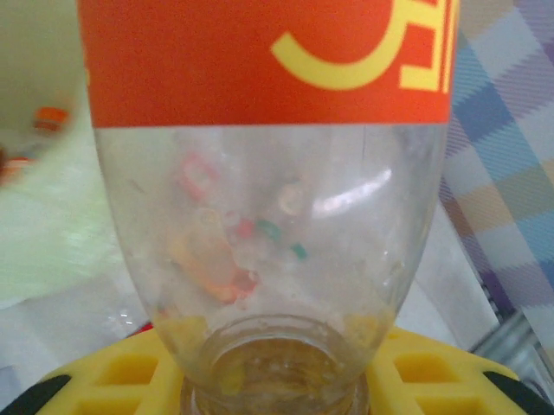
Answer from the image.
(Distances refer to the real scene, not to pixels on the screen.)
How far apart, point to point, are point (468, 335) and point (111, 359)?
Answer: Around 707 mm.
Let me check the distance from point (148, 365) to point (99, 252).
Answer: Around 383 mm.
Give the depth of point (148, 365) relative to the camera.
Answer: Around 69 mm.
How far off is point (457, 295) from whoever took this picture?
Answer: Around 640 mm.
